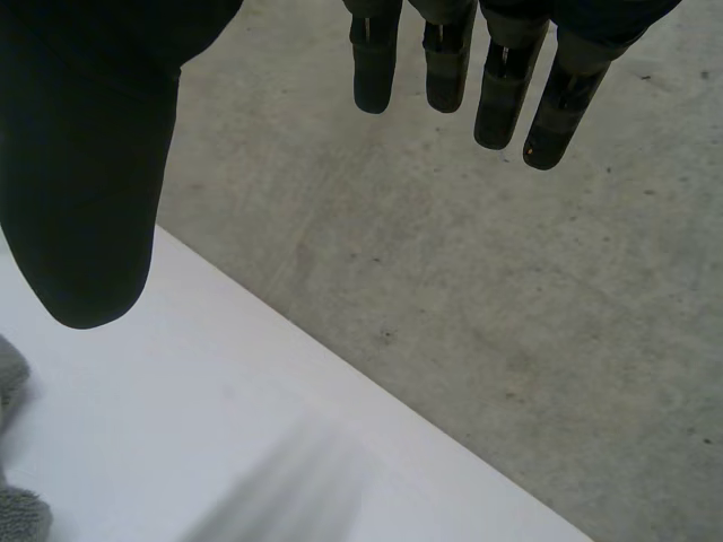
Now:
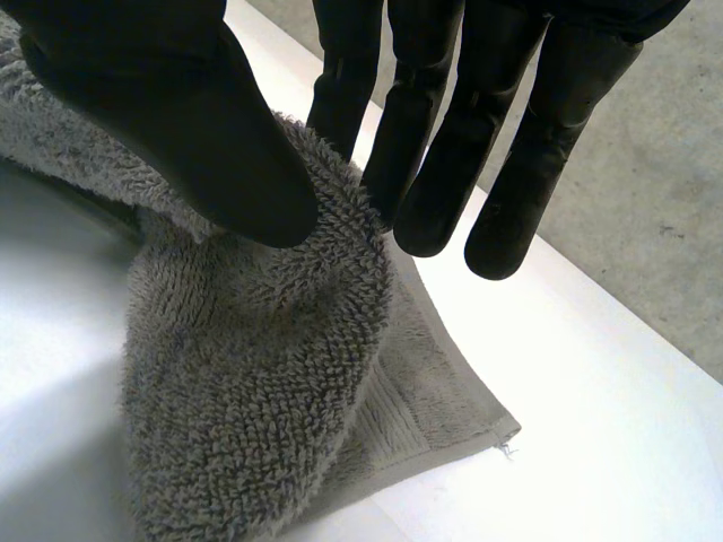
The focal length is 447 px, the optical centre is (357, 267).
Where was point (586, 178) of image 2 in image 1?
[440, 356]
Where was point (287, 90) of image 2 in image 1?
[162, 305]
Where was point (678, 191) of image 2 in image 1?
[512, 364]
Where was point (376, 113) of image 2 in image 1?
[253, 307]
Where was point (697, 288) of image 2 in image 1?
[543, 444]
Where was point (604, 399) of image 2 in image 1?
out of view
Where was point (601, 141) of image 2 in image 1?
[446, 325]
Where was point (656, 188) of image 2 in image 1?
[495, 362]
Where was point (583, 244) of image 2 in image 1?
[447, 412]
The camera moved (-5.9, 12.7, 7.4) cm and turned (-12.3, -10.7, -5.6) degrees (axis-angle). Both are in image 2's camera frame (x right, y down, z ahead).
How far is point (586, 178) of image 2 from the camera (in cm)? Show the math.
Same point in image 1: (440, 356)
Lens distortion: small
With the camera's turn undone = (440, 356) rotated by (12.3, 10.7, 5.6) degrees = (523, 273)
Disparity in y = 273 - 178 = 95 px
Pixels from centre = 273 - 267 = 6 px
Depth = (focal length * move down - pixels from centre * move ahead) / disparity = (447 * 12.7 - 6 * 7.4) / 95 = (5676.9 - 44.4) / 95 = 5632.5 / 95 = 59.3 cm
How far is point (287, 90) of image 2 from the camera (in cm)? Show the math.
Same point in image 1: (162, 305)
Lens distortion: small
With the camera's turn undone = (162, 305) rotated by (12.3, 10.7, 5.6) degrees = (256, 195)
Disparity in y = 195 - 90 = 105 px
Pixels from centre = 195 - 267 = -72 px
Depth = (focal length * move down - pixels from centre * move ahead) / disparity = (447 * 12.7 - (-72) * 7.4) / 105 = (5676.9 - (-532.8)) / 105 = 6209.7 / 105 = 59.1 cm
